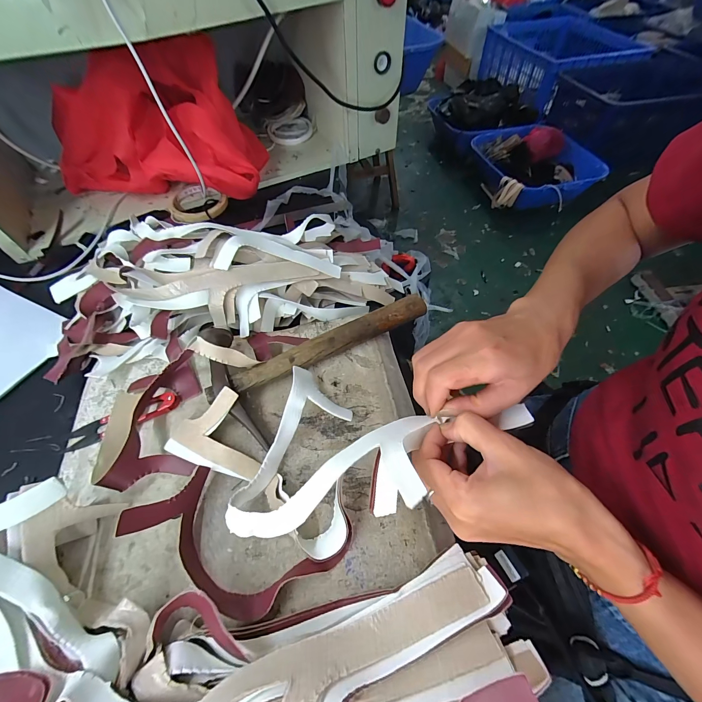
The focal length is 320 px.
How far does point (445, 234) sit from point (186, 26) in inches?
53.40

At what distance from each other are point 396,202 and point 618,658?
1.791 metres

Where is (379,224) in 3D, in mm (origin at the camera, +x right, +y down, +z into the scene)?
(145, -648, 1615)

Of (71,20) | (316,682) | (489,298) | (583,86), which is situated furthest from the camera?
(583,86)

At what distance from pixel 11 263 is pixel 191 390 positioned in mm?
417

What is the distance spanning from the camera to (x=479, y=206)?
164.9cm

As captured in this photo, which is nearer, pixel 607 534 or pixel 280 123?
pixel 607 534

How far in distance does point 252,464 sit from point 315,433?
58 mm

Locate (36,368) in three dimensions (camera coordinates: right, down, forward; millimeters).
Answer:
(-365, 20, 366)

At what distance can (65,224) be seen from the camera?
1.684ft

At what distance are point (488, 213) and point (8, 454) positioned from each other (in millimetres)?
1839

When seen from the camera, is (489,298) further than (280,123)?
Yes

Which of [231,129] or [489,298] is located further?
[489,298]

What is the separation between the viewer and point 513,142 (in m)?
1.594

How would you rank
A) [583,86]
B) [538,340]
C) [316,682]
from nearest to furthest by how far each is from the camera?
[316,682] → [538,340] → [583,86]

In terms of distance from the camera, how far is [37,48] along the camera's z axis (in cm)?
34.2

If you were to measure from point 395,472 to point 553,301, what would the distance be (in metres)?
0.184

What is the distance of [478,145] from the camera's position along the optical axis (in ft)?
5.296

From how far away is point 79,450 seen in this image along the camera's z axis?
28.1 cm

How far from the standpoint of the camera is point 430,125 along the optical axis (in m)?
2.176

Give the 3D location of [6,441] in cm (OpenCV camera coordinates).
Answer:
(-34.9, 9.2, 32.0)

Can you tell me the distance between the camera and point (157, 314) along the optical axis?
1.067ft

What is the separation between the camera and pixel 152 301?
0.312 meters
